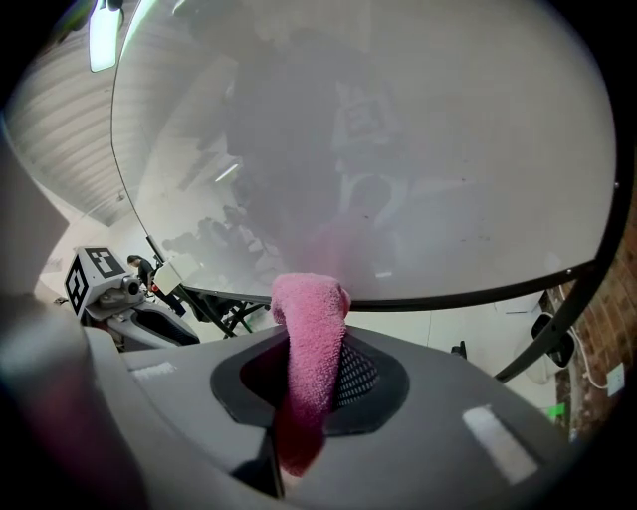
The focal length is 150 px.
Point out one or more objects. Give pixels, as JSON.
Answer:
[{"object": "cloth", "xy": [311, 339]}]

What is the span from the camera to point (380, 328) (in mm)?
773

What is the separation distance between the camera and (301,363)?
70mm

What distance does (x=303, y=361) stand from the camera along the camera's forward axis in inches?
2.76
